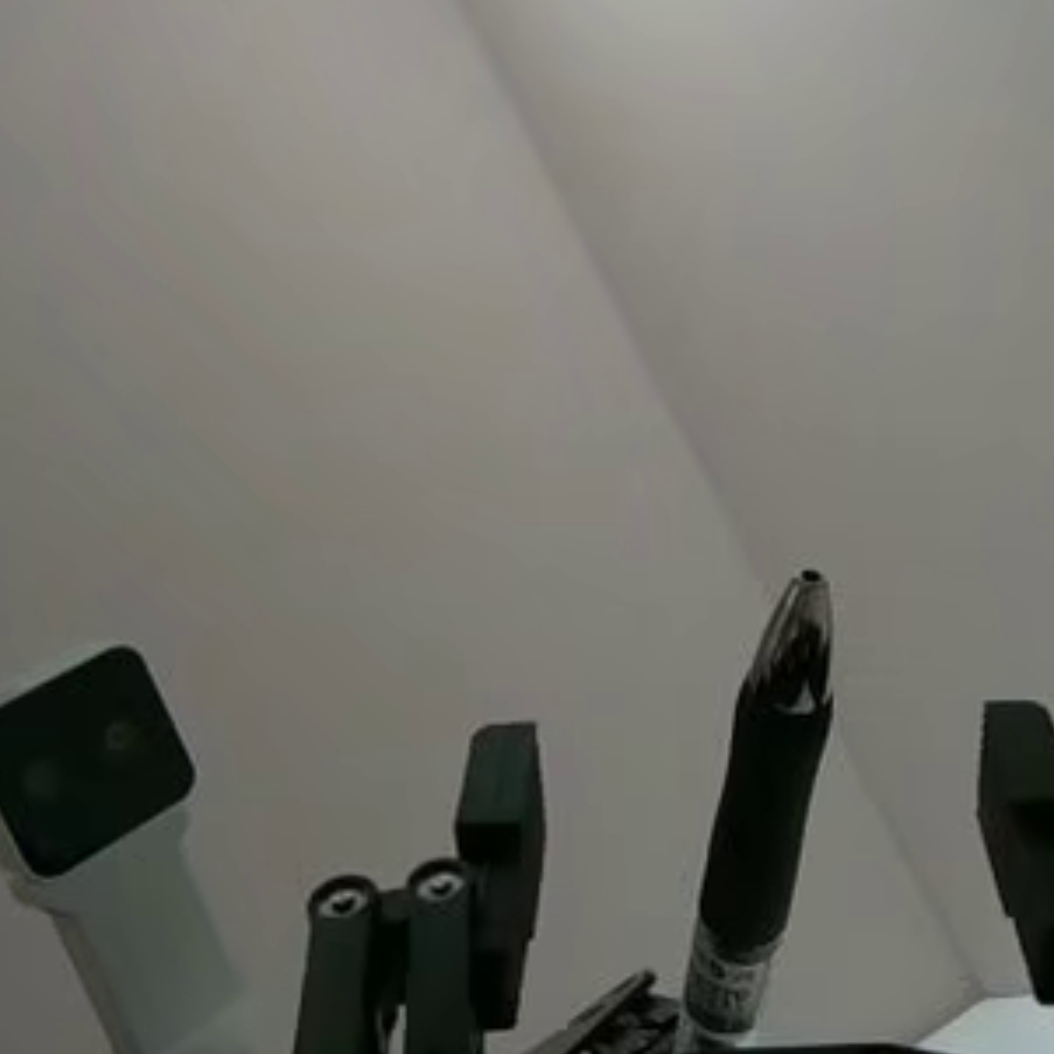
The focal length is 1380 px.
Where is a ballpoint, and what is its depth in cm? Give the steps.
Position in the image: (758, 863)
Opposite edges: (719, 804), (808, 821)
Size in the image = √((808 - 719)² + (821 - 804)²) = 91 px
Actual size ≈ 1.1 cm
Distance = focal length · actual size / size in the image = 1380 · 1.1 / 91 = 16.7 cm
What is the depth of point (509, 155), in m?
0.91
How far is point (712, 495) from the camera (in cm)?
94.1
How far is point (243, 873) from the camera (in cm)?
69.2
